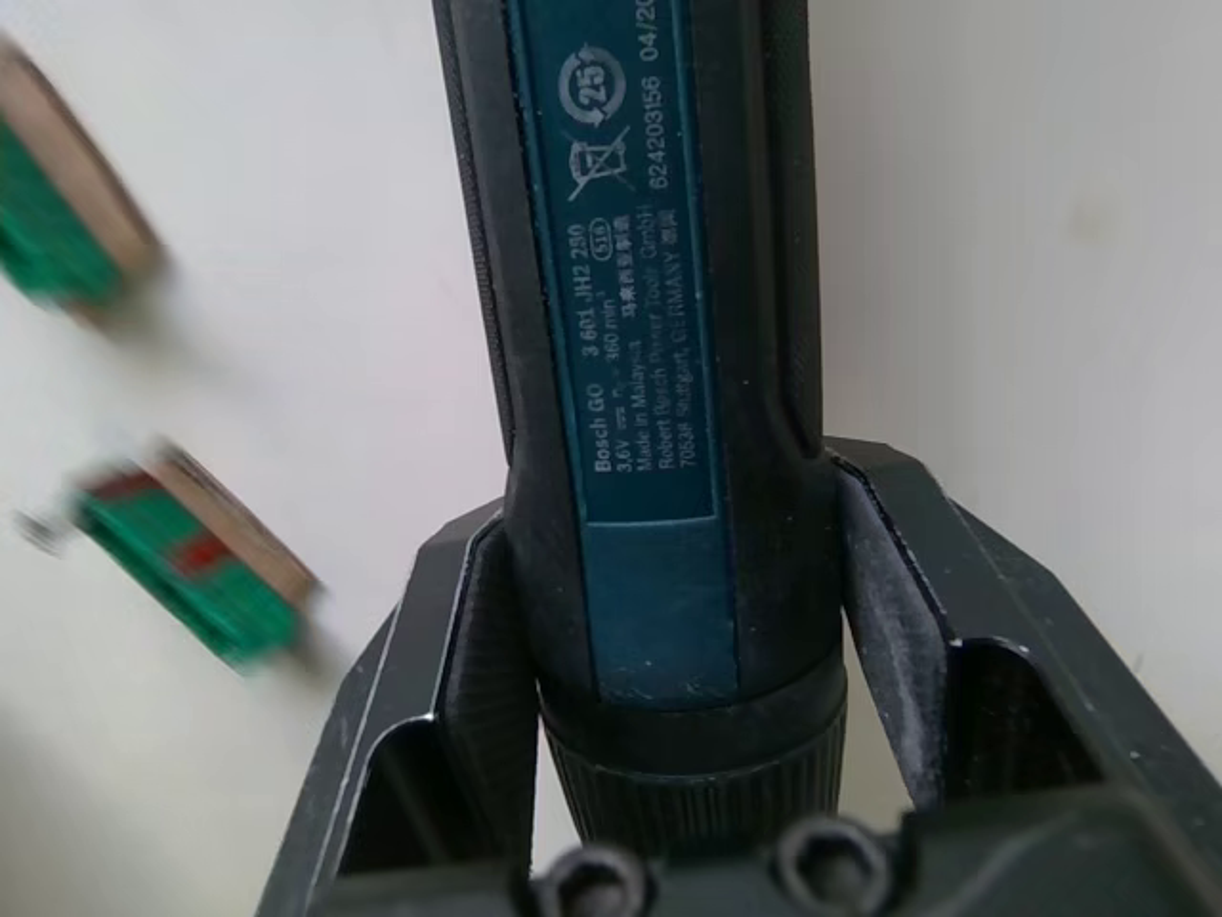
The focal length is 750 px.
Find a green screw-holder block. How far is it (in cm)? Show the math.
Pixel: (128, 514)
Edge pixels: (97, 485), (273, 649)
Size in the image = sqrt((273 - 97)**2 + (649 - 485)**2) = 241 px
True size ~ 5.0 cm
Depth = focal length * true size / size in the image = 750 * 5.0 / 241 = 15.6 cm
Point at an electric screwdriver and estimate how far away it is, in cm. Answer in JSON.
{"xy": [634, 138], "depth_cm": 6.2}
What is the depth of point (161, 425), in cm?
16.0
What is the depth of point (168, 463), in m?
0.16
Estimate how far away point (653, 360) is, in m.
0.07
